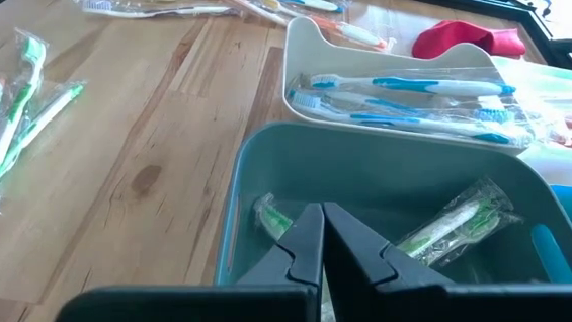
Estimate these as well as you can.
### is the spot at pixel 158,47 further away than 20 cm from cam
yes

### is the spot at pixel 504,166 further away than 11 cm from cam
yes

### is the spot at pixel 288,264 further away than 3 cm from cam
yes

### is the spot at pixel 461,0 further away than 100 cm from cam
no

